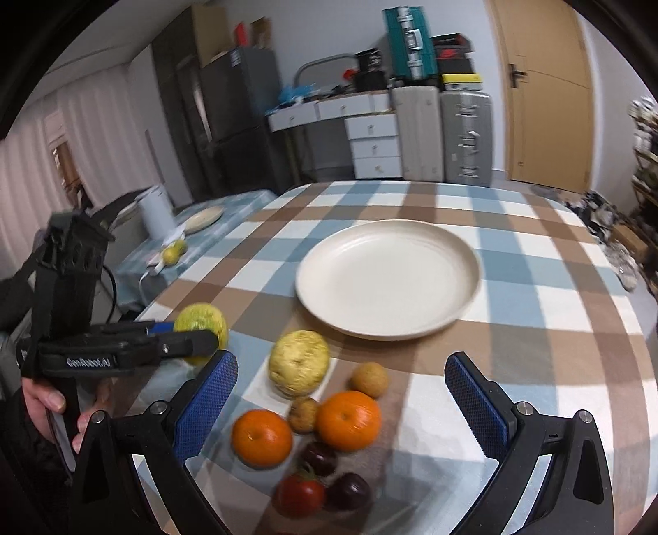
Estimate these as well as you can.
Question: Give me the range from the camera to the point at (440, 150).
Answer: Approximately 58.5 inches.

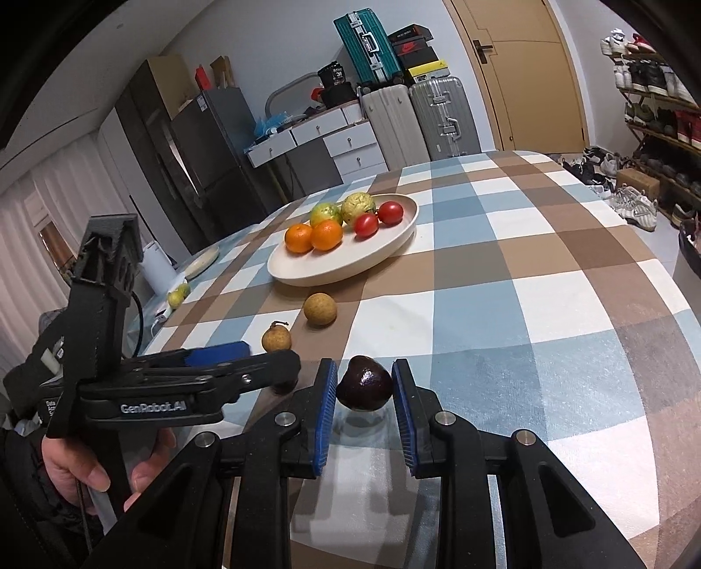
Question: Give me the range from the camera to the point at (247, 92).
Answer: Approximately 72.3 inches.

